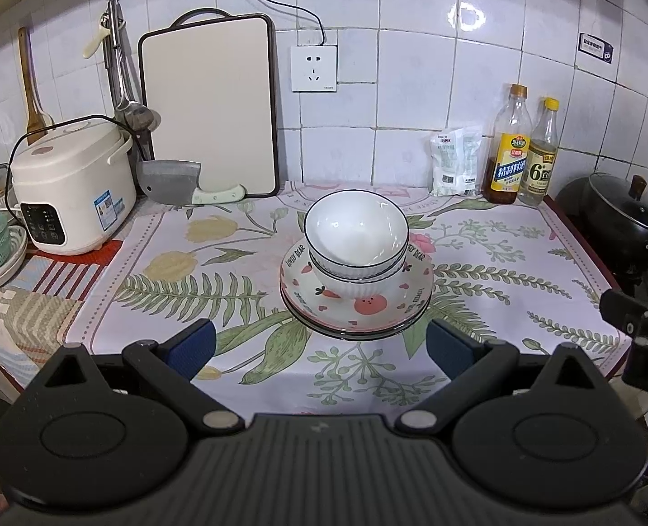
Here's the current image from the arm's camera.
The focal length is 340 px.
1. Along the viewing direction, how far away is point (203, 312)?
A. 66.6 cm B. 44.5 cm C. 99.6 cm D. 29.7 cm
B.
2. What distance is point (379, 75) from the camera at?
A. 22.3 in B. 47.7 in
A.
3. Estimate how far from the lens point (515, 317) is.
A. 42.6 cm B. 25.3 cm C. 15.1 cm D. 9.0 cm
A.
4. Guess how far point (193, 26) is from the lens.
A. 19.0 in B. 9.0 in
A.
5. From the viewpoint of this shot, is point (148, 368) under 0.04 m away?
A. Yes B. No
B.
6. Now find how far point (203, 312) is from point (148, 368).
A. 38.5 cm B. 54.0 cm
A.
